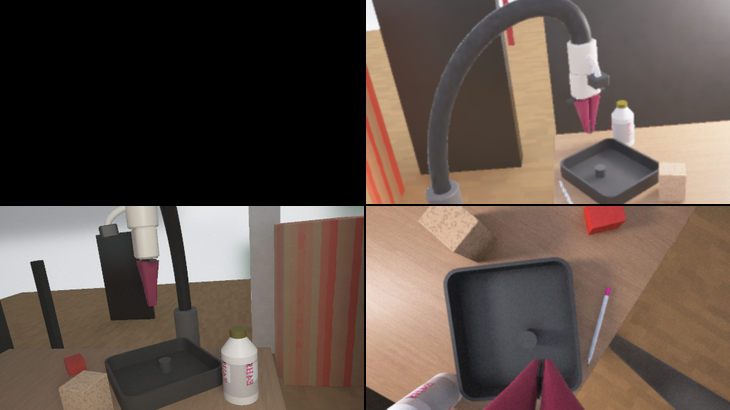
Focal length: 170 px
Looking at the gripper, is the block @ x=603, y=218 off to its left or its right? Answer in a sentence.
Answer: To line up with the block @ x=603, y=218, the gripper must shift right.
Looking at the gripper, is the box @ x=459, y=231 off to its left or its right? Answer in a sentence.
Answer: To line up with the box @ x=459, y=231, the gripper must shift left.
Ignoring left-right and up-down, how far ahead of the fingers along the tool axis is the box @ x=459, y=231 (centimeters)? A rough figure will do. Answer in a sentence.
Answer: Moving straight along its axis, the tool tip reaches the level of the box @ x=459, y=231 after 8 centimeters.
